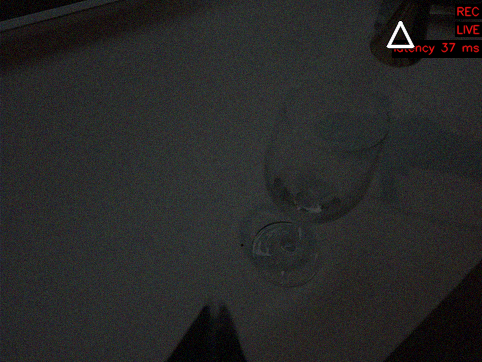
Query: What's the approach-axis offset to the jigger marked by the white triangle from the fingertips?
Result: 279 mm or so.
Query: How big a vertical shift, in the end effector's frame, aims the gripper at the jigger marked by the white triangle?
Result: Nudge it 45 mm up.
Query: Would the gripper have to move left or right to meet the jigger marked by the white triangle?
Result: right
